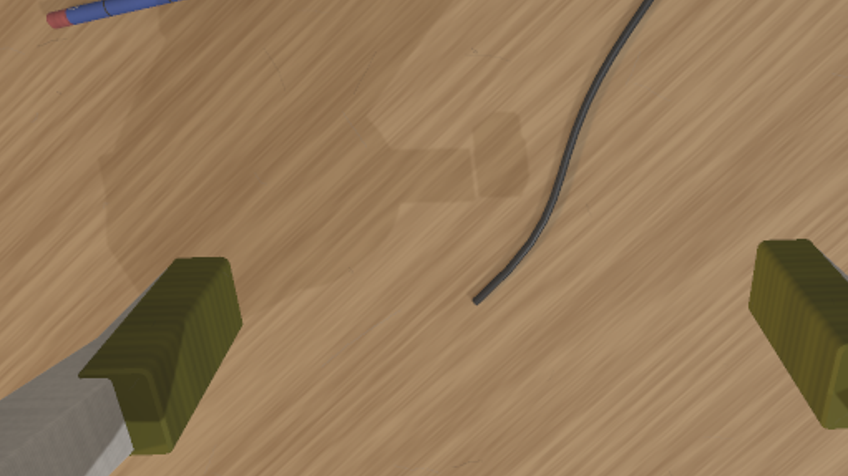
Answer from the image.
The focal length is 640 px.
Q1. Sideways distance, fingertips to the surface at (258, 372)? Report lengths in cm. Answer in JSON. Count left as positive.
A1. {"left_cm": 11.8}

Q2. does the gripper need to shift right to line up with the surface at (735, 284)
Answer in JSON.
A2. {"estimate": true}

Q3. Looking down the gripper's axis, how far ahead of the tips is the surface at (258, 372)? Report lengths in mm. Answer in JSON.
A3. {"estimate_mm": 151}

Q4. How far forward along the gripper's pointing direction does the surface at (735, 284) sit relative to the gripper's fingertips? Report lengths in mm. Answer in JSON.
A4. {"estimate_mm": 155}

